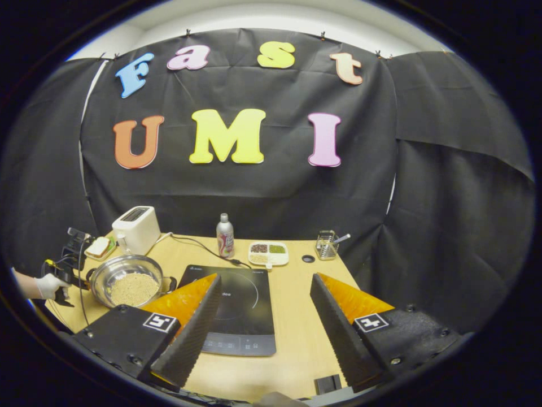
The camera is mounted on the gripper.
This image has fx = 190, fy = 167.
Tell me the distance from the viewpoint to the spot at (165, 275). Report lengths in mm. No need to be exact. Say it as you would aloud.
five hundred twenty-one millimetres

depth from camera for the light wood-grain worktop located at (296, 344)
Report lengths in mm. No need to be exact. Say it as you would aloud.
three hundred eleven millimetres

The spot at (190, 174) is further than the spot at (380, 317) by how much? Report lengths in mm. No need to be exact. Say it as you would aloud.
seven hundred thirty-seven millimetres

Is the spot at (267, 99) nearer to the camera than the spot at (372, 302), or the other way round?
the spot at (372, 302)

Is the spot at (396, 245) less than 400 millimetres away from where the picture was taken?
no

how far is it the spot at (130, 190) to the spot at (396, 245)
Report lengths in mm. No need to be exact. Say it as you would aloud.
one thousand four hundred seventy-one millimetres

